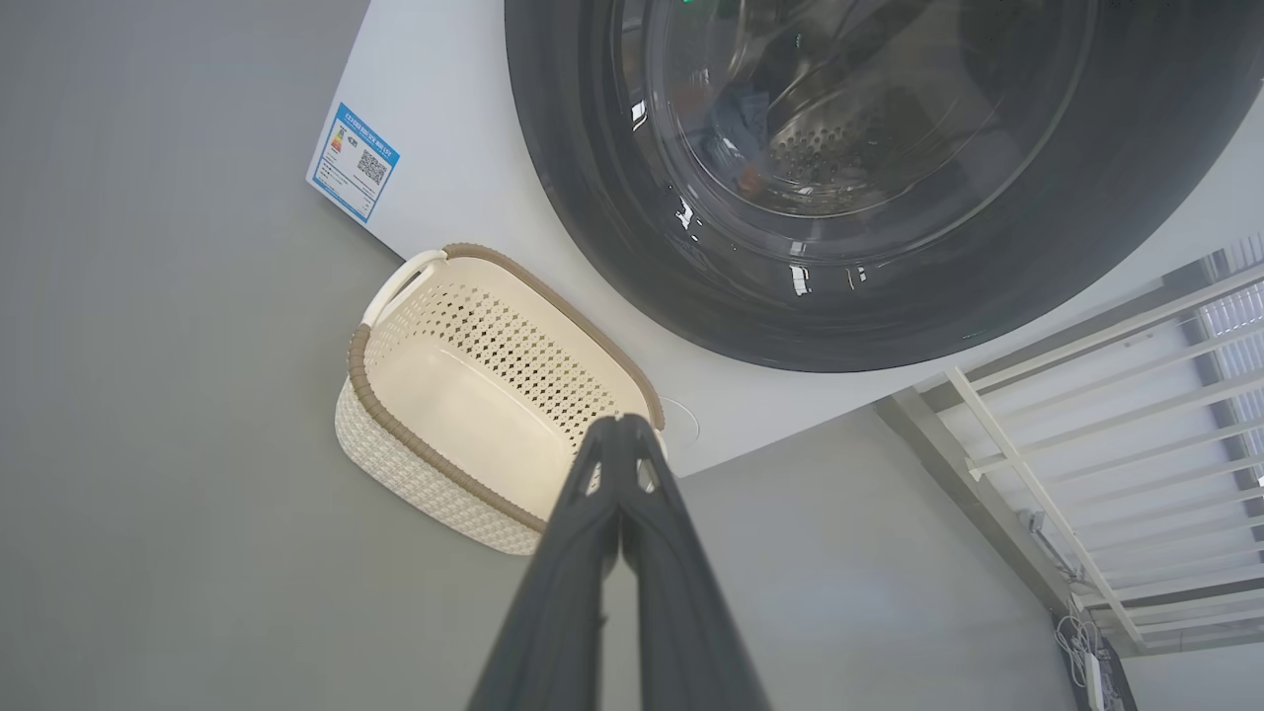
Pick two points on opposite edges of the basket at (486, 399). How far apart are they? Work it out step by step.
Real size ≈ 23.4 cm
Edges: (403, 498), (567, 304)
Size in pixels = √((567 - 403)² + (498 - 304)²) = 254 px
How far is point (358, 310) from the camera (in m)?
0.488
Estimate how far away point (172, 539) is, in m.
0.317
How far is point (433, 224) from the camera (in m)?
0.483
